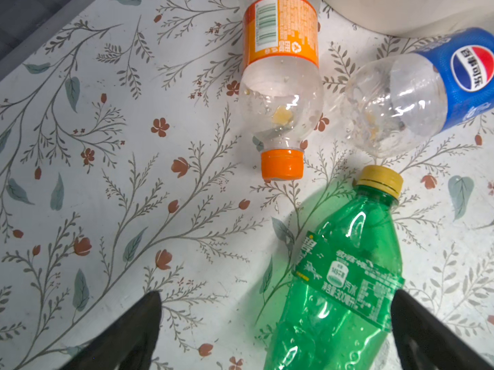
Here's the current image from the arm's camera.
length of the orange cap ... 3 centimeters.
dist the green bottle at pixel 335,322 to the orange-label bottle at pixel 280,21 ... 18 centimeters.
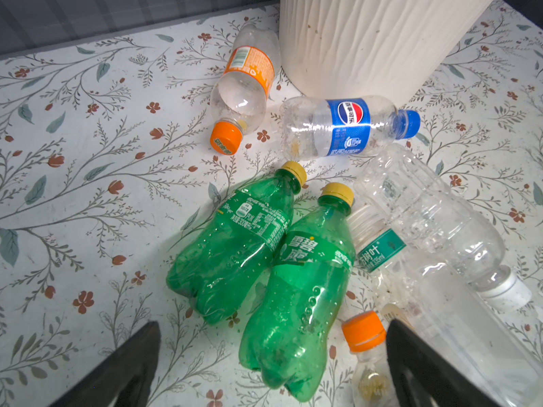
length of the green bottle at pixel 288,327 ... 16 centimeters.
dist the green bottle at pixel 288,327 to the orange cap at pixel 363,329 ... 6 centimeters.
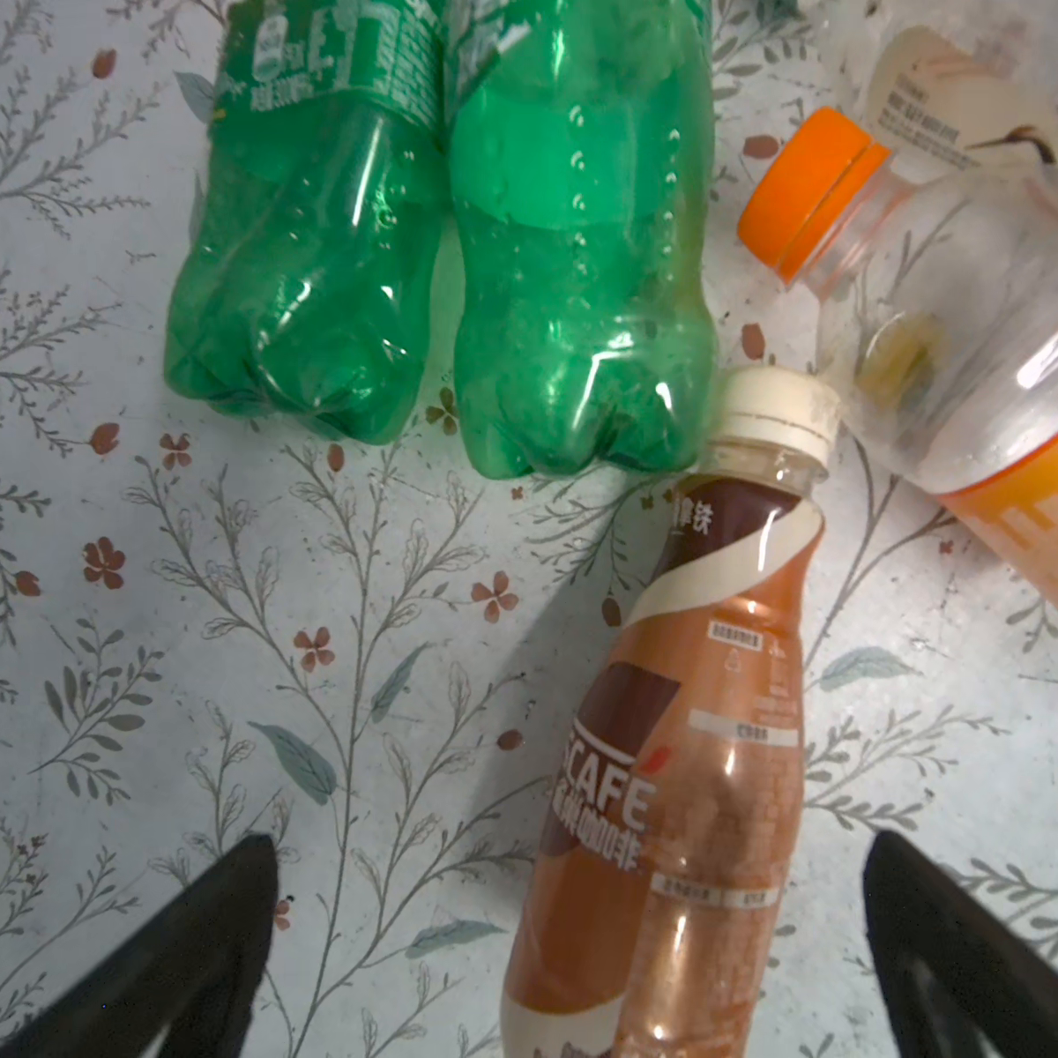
dist the orange cap at pixel 827,163 to the green bottle at pixel 580,82 ... 5 centimeters.
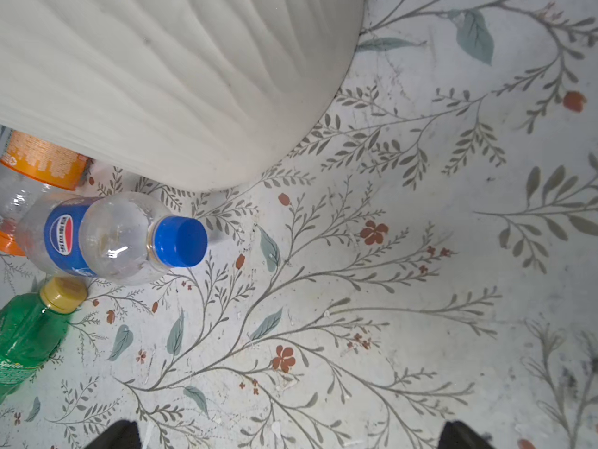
dist the blue label at pixel 63,221 to the blue-labelled bottle at pixel 119,238 ... 5 centimeters.
